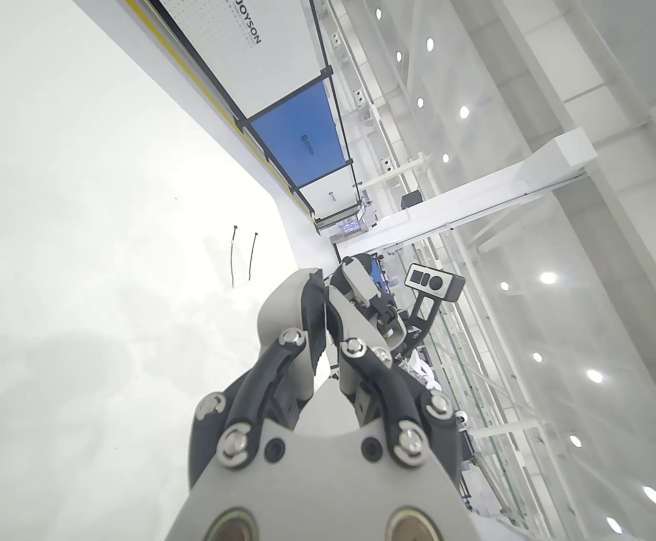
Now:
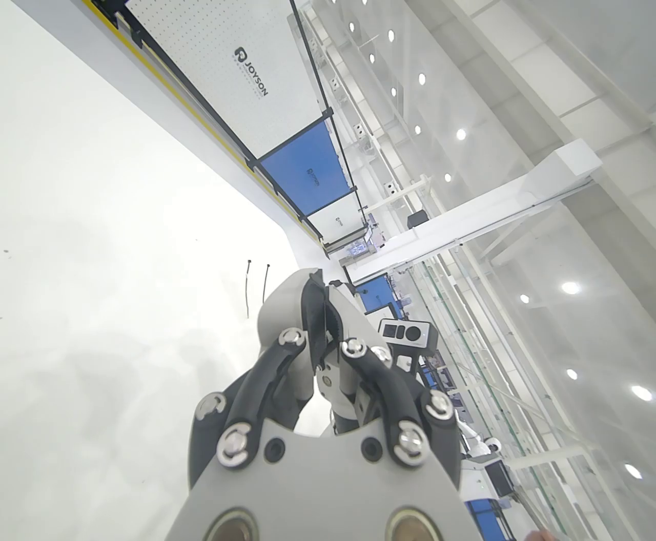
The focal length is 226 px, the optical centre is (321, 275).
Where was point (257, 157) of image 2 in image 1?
[247, 116]
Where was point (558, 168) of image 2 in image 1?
[555, 157]
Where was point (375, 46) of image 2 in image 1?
[383, 1]
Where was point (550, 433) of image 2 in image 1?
[511, 408]
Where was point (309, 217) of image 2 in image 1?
[301, 189]
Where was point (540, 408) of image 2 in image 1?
[505, 384]
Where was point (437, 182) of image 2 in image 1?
[434, 162]
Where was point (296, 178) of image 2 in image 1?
[290, 146]
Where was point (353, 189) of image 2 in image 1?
[349, 162]
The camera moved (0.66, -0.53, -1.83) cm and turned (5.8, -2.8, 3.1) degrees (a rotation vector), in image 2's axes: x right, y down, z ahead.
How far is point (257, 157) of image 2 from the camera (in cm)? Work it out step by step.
Same point in image 1: (247, 116)
Lens distortion: small
With the camera's turn undone = (247, 116) rotated by (-5.8, 2.8, -3.1) degrees = (256, 154)
Disparity in y = 154 − 157 = -3 px, too small to triangulate
Depth by eye ≈ 192.4 cm
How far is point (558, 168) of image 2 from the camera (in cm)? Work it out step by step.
Same point in image 1: (555, 157)
Lens distortion: small
With the camera's turn undone = (555, 157) rotated by (-5.8, 2.8, -3.1) degrees = (560, 167)
Disparity in x = 560 − 558 = 2 px, too small to triangulate
Depth by eye ≈ 227.6 cm
